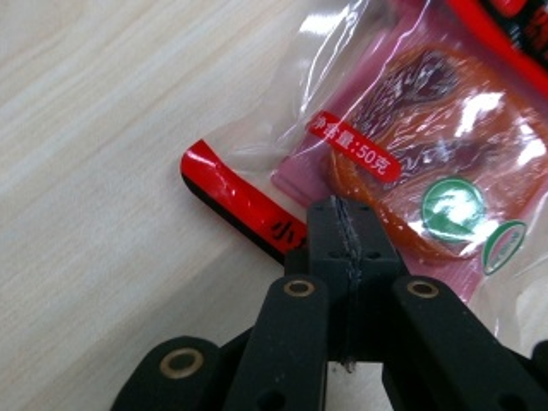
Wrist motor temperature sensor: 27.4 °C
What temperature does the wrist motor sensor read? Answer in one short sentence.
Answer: The wrist motor sensor reads 27.4 °C.
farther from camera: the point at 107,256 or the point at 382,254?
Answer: the point at 107,256
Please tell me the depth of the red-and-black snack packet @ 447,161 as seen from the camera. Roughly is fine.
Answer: approx. 4in
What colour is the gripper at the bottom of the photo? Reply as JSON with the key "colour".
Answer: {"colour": "black"}
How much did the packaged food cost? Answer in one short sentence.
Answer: I can't tell its price from the photo.
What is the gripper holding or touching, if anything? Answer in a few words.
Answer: The plastic snack packet, it seems
